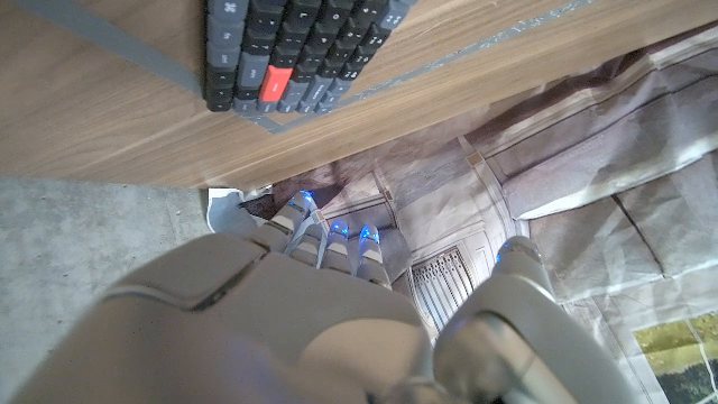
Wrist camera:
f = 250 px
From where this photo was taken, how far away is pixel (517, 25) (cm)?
25.9 centimeters.
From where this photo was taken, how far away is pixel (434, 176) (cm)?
50.1 centimeters.
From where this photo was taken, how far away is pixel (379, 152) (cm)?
54.4 centimeters.
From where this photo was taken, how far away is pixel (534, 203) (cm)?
47.6 centimeters.
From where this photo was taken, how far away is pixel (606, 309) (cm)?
44.9 centimeters.
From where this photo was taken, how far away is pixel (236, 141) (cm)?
31.7 centimeters.
